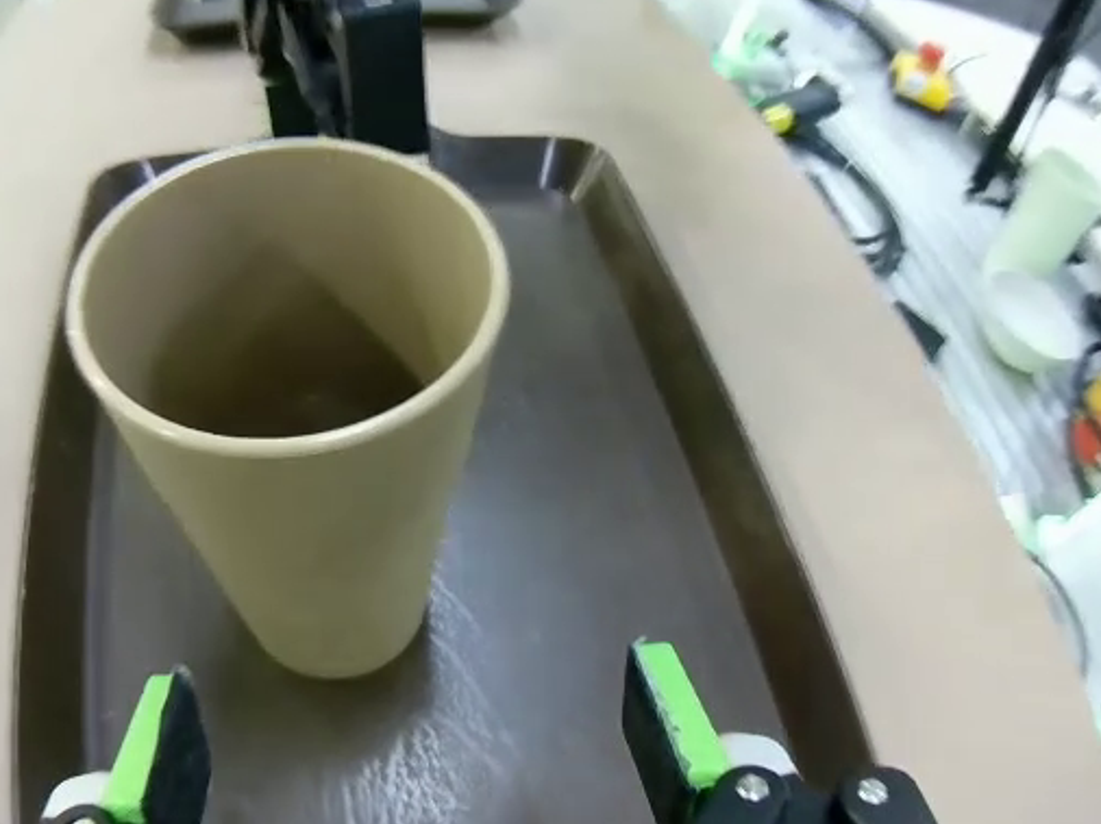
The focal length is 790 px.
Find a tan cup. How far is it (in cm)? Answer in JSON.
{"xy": [286, 311], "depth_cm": 21.1}
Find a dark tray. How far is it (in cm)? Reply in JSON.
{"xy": [455, 785], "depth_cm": 24.7}
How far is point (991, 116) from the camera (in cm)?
82.8
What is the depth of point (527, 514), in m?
0.312
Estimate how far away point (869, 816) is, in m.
0.086
